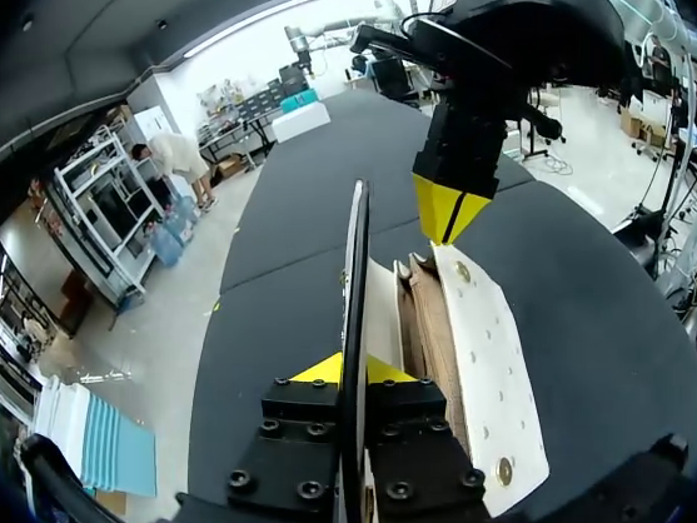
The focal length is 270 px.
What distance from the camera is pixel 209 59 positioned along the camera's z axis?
3673 mm

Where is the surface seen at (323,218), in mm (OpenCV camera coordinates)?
(-53, -92, 559)

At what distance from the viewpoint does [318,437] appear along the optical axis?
0.066 metres

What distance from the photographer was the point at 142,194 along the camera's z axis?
3059 millimetres

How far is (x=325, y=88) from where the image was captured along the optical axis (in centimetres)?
450.3

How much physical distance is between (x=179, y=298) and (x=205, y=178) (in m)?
2.393

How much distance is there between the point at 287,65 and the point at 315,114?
4.103m

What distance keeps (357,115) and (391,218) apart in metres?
1.013

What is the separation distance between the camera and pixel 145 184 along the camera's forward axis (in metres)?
3.006

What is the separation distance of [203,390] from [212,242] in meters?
2.741

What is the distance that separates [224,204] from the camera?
351.7cm

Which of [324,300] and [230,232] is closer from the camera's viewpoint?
[324,300]

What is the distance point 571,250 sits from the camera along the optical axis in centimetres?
28.8

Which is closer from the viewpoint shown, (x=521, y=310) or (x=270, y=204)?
(x=521, y=310)

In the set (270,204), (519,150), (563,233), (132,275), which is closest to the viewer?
(563,233)

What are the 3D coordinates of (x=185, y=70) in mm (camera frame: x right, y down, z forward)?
(-3412, -3977, 3644)

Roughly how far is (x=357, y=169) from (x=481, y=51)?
2.042ft

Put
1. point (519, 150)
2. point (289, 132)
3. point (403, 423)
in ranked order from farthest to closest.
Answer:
point (519, 150) → point (289, 132) → point (403, 423)

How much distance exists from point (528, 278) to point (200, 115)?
6034 mm

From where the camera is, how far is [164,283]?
245.1 centimetres

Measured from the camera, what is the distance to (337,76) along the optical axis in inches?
173.36

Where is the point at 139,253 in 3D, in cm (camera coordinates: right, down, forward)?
(-295.9, -11.9, 289.3)

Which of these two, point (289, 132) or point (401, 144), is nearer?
point (401, 144)
